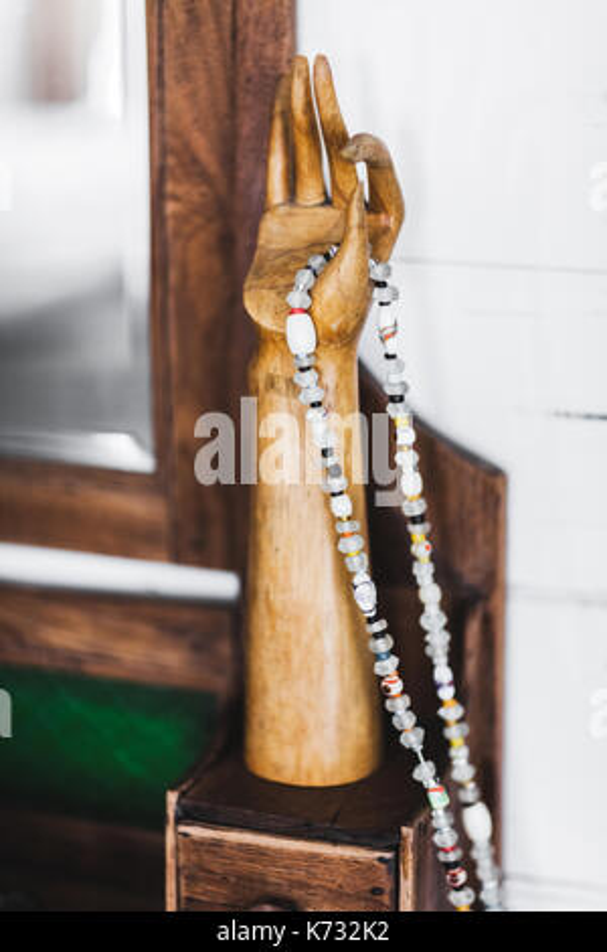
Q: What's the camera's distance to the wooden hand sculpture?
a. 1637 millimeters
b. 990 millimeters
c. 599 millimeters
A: b
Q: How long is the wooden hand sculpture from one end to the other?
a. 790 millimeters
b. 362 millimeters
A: b
